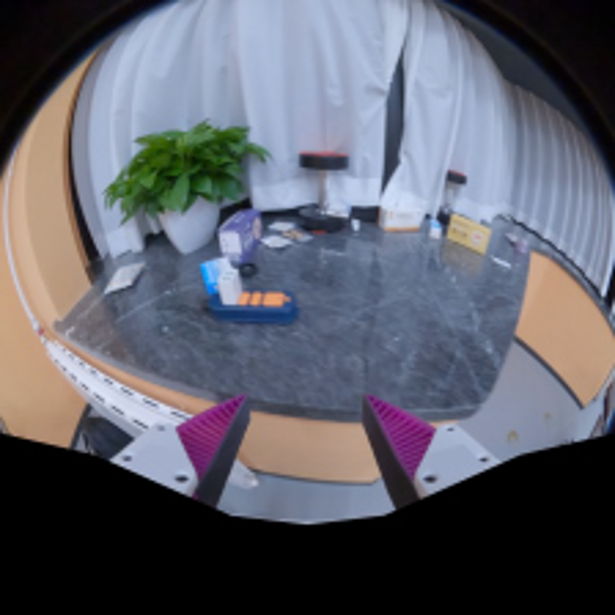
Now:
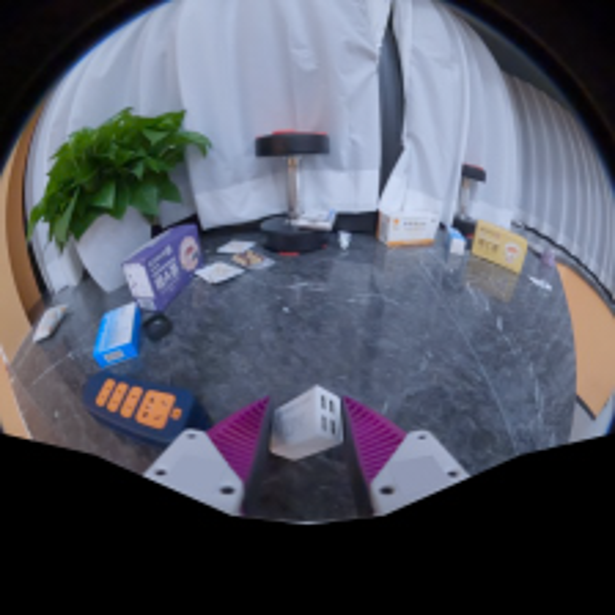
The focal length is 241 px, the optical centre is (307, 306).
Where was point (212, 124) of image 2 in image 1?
[268, 139]
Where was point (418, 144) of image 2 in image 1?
[411, 159]
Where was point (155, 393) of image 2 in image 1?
[271, 294]
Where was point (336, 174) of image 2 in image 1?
[351, 179]
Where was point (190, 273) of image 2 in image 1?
[257, 241]
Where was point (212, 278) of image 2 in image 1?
[273, 245]
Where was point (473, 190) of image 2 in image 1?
[456, 191]
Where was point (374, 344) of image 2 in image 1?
[374, 280]
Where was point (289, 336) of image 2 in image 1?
[330, 275]
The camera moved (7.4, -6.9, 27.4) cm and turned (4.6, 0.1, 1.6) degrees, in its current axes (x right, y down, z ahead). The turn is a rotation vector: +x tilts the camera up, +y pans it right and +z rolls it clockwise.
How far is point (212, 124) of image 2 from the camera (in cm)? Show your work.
Same point in image 1: (268, 139)
Lens distortion: too large to triangulate
Estimated depth ≈ 39.2 cm
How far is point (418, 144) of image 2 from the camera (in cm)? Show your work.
Same point in image 1: (411, 159)
Lens distortion: too large to triangulate
Estimated depth ≈ 48.1 cm
